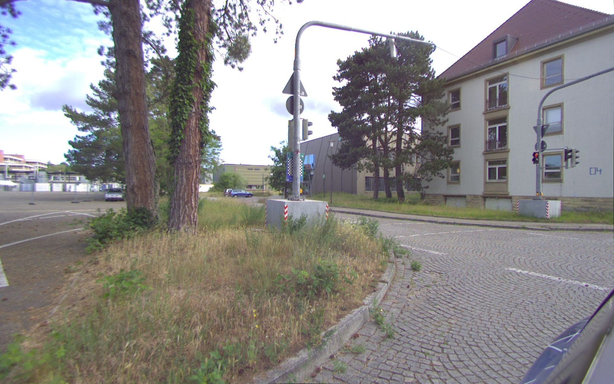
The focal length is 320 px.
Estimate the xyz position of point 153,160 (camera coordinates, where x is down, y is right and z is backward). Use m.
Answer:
(-0.70, -3.82, -8.15)

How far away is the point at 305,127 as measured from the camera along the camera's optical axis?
9600 millimetres

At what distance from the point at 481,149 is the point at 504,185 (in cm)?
379

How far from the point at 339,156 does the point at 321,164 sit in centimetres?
2184

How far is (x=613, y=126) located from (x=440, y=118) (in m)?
10.9

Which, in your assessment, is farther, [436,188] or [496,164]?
[436,188]

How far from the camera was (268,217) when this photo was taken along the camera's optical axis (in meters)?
9.68

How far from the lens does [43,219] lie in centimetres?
1182

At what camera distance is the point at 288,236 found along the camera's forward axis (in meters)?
7.07

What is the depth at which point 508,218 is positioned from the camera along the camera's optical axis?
15866 mm

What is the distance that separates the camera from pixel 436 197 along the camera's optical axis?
3323 cm

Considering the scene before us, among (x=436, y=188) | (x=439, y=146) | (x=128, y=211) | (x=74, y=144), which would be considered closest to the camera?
(x=128, y=211)

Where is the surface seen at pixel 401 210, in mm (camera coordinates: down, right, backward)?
(1338, 6131, -19770)

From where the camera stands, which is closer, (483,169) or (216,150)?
(483,169)

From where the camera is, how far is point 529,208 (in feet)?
53.0

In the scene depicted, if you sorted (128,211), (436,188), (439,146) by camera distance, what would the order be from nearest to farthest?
1. (128,211)
2. (439,146)
3. (436,188)

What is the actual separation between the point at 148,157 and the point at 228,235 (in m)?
2.86

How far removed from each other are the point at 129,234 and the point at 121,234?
0.50 m

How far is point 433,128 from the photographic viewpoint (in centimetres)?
3355

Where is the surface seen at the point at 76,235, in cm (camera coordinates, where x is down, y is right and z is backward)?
(118, -595, -834)

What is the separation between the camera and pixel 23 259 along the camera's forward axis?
19.1ft

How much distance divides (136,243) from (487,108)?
30460mm

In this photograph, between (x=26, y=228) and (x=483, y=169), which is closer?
(x=26, y=228)
